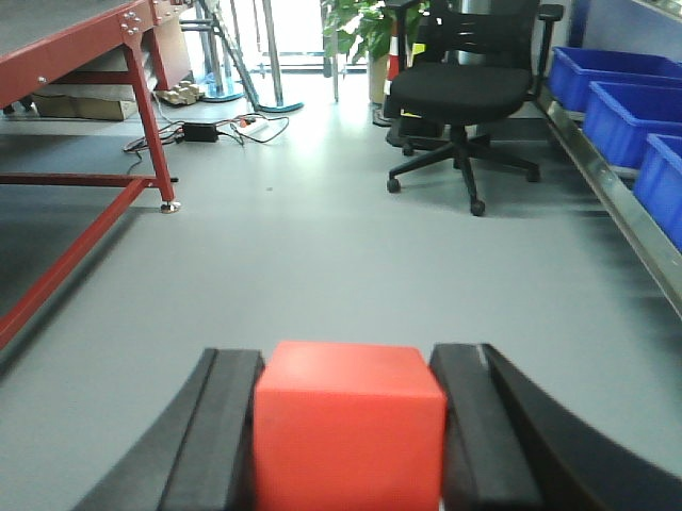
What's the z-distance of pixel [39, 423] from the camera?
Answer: 1.273 metres
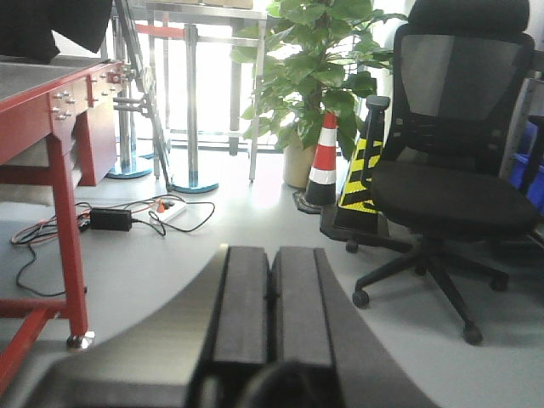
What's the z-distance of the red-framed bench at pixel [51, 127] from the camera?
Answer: 0.967 metres
